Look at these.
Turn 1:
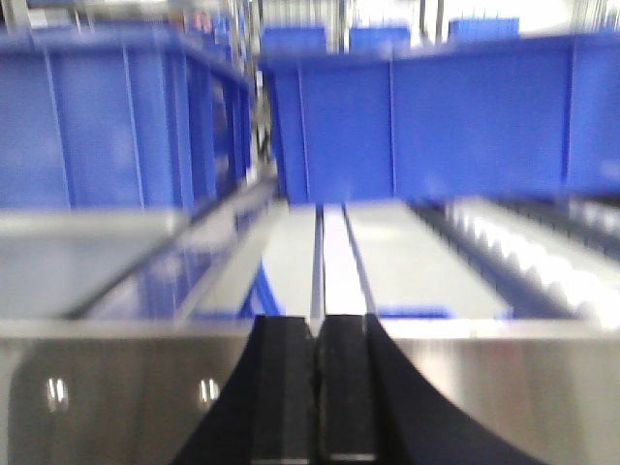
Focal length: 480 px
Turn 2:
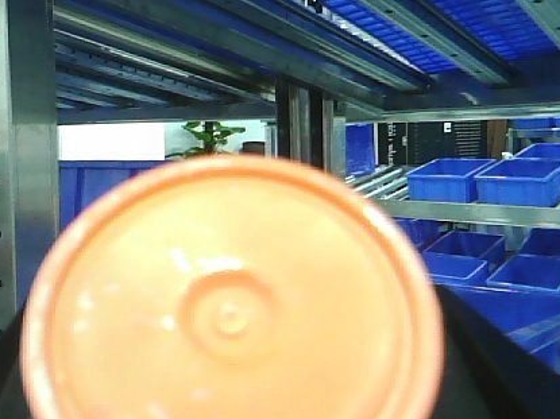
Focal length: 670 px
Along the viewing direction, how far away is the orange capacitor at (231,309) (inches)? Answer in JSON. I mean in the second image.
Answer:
{"estimate_in": 3.2}
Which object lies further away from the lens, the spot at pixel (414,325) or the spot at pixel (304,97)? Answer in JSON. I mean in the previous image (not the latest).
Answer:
{"estimate": "spot at pixel (304,97)"}
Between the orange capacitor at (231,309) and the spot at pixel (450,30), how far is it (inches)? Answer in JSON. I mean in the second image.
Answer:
{"estimate_in": 32.5}
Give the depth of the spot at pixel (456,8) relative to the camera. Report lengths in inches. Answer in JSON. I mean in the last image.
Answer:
{"estimate_in": 31.7}
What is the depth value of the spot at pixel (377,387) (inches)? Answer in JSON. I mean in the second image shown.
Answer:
{"estimate_in": 3.1}
